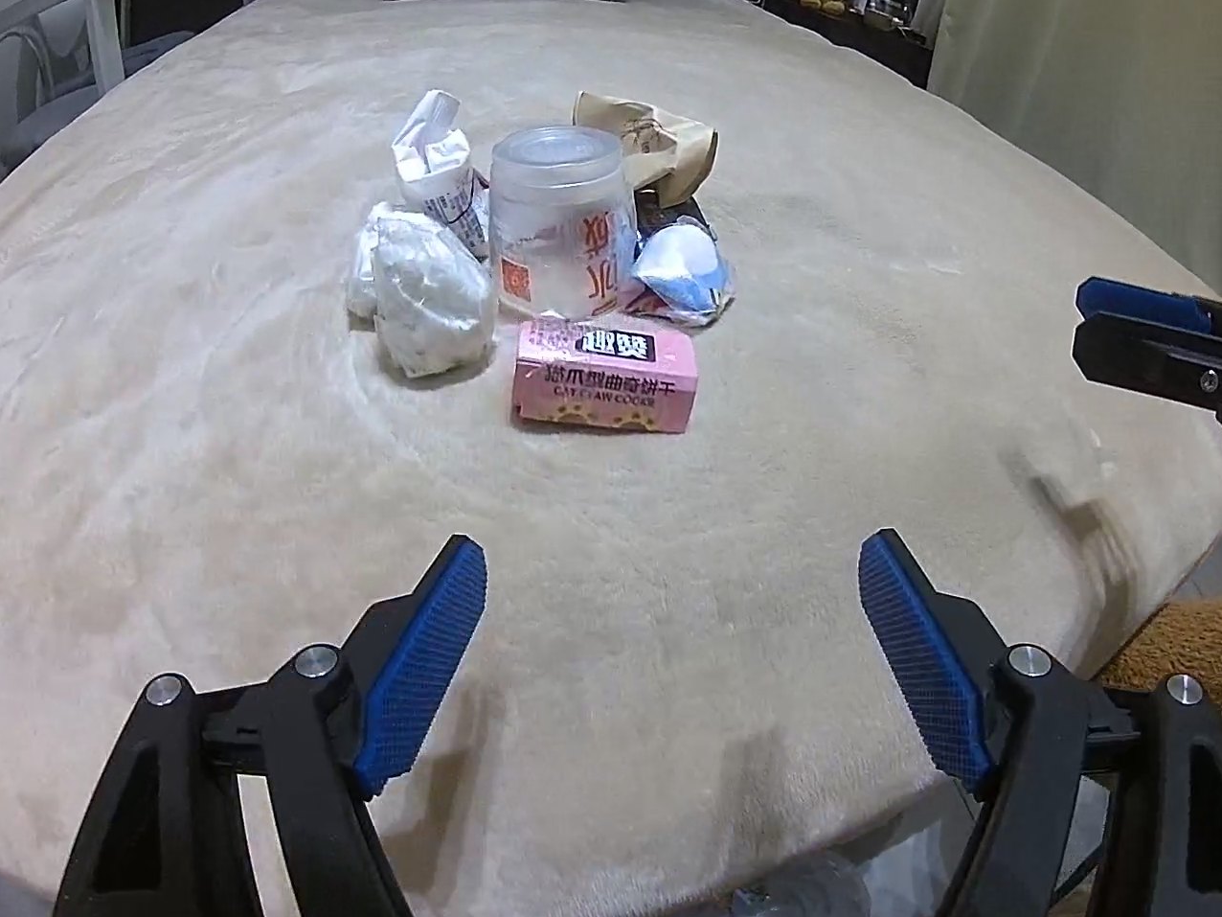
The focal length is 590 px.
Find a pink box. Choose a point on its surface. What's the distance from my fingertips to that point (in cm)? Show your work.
Where the fingertips would meet: at (674, 547), depth ≈ 13.1 cm
Pink box: at (604, 377), depth ≈ 20.3 cm
Ahead = object depth − fingertip depth = 20.3 − 13.1 = 7.2 cm
Right of the fingertips ≈ -2.4 cm
Down from the fingertips ≈ -4.0 cm
Total distance = √(ahead² + right² + down²) = √(7.2² + (-2.4)² + (-4.0)²) = 8.6 cm
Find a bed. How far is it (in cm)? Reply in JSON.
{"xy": [195, 329], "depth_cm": 20.1}
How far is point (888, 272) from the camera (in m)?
0.35
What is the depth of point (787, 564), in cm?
19.5
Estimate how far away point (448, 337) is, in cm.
20.3
